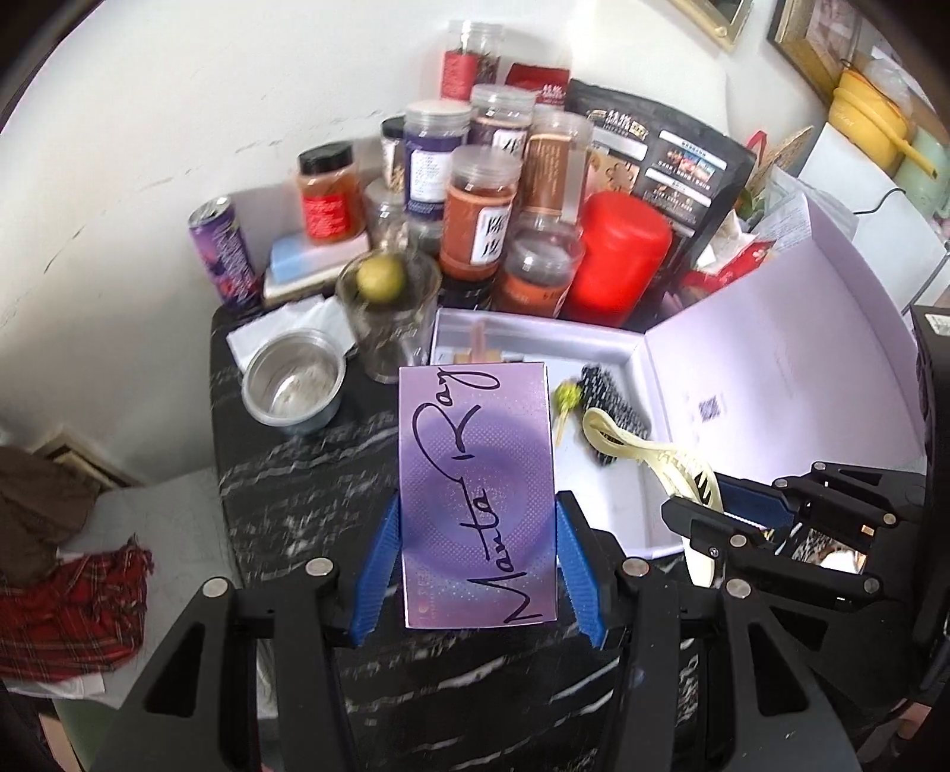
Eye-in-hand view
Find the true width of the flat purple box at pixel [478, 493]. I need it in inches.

1.9 in.

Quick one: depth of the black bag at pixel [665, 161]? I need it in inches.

12.4 in.

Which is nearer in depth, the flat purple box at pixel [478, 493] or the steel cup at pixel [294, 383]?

The flat purple box.

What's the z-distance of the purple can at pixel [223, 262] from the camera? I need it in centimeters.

31.6 cm.

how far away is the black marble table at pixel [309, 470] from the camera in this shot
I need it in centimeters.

30.9 cm.

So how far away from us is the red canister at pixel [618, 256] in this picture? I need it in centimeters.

32.9 cm.

